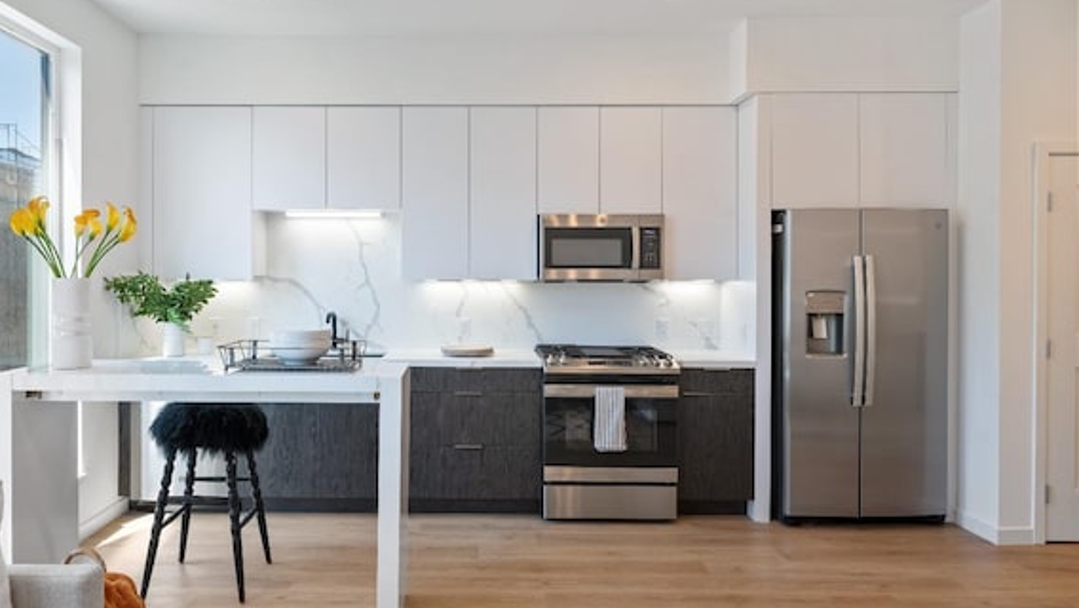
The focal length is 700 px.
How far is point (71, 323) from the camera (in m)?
2.453
